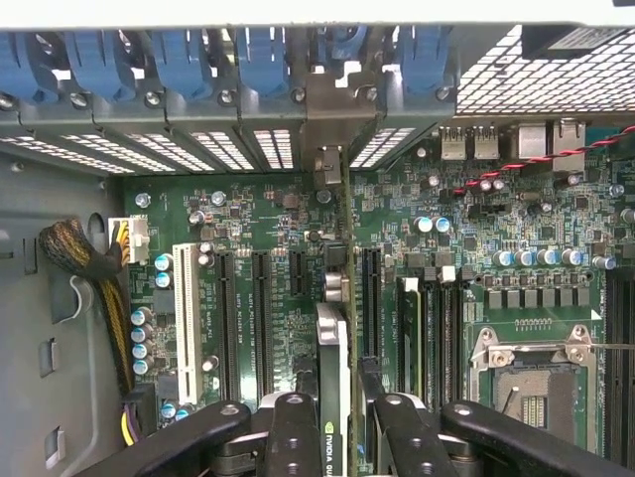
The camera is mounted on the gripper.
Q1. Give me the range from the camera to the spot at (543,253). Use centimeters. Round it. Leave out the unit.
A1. 22

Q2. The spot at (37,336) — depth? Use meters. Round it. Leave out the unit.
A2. 0.15

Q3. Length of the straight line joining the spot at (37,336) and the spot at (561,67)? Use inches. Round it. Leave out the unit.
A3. 9

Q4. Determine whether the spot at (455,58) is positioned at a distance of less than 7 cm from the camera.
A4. no

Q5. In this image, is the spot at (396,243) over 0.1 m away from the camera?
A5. yes

